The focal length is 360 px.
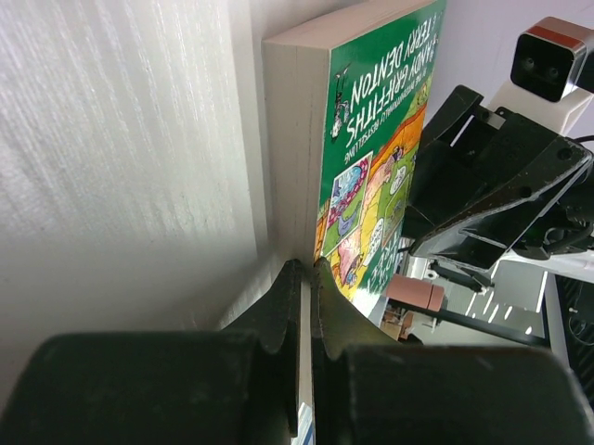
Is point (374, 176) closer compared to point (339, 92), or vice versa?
point (339, 92)

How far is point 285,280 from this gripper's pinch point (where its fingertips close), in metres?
0.032

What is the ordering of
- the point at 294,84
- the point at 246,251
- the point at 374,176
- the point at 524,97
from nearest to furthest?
the point at 294,84 < the point at 246,251 < the point at 374,176 < the point at 524,97

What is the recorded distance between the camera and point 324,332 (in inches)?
3.04

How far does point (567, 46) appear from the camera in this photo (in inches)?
8.85

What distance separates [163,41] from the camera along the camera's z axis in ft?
0.220

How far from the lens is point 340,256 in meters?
0.160

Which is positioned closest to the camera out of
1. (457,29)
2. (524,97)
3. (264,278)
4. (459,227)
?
(264,278)

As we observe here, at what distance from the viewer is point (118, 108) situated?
6.2 cm

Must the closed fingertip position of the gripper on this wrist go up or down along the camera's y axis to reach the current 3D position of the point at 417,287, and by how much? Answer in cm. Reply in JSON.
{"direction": "down", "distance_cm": 14.3}

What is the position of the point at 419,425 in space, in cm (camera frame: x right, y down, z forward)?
(0.9, 1.6, 2.9)

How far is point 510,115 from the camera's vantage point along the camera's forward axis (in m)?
0.258

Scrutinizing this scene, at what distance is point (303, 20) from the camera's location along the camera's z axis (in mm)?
117

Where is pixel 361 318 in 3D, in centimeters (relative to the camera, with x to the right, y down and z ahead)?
(1.4, 2.3, 8.7)

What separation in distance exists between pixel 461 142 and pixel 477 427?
11.63 inches

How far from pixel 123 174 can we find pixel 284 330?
0.045 m

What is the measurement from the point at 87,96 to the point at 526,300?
1.256m

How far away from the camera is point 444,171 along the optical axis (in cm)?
28.9

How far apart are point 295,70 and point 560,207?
0.996 feet

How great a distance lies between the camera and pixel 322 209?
0.124m

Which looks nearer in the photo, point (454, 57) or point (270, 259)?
point (270, 259)

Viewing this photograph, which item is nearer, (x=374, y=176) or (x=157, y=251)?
(x=157, y=251)

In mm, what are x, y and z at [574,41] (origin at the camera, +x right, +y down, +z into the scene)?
(171, -114, 225)

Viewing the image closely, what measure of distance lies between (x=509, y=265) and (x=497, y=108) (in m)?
1.031

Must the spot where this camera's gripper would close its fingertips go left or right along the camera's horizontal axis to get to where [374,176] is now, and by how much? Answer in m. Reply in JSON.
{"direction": "right", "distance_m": 0.032}

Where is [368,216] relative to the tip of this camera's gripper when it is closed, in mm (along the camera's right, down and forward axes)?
(32, -22, 29)

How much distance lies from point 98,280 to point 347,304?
0.059 meters
